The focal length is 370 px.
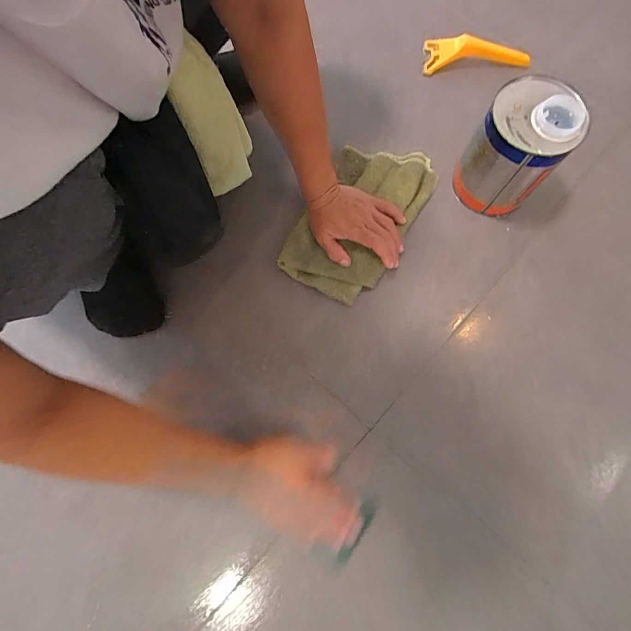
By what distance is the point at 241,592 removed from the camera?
15.52 inches

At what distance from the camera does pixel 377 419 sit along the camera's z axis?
1.422 ft

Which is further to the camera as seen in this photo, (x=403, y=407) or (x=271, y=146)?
(x=271, y=146)

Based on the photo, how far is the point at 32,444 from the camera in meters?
0.265

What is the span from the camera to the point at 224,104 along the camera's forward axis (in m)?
0.394

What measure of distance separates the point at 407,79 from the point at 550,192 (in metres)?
0.263

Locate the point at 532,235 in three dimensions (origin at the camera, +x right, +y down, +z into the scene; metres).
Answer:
(0.281, -0.104, 0.475)

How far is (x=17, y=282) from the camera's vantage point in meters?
0.190

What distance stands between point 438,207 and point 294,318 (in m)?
0.243

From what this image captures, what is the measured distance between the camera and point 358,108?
55.3 cm

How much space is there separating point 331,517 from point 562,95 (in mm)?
505

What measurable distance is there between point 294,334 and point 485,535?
1.028ft

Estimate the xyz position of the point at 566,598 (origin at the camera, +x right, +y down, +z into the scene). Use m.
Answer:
(0.266, 0.299, 0.390)

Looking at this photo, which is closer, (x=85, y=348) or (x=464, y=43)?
(x=85, y=348)

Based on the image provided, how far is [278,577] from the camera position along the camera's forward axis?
0.397 m

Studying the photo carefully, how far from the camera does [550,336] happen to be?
0.440m

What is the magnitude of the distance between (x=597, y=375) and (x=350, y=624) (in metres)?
0.391

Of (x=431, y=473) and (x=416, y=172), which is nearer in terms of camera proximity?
(x=431, y=473)

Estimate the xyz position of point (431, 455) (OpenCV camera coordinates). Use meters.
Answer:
(0.134, 0.163, 0.427)

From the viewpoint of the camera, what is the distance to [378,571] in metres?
0.395

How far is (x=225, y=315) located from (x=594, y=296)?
0.457 meters
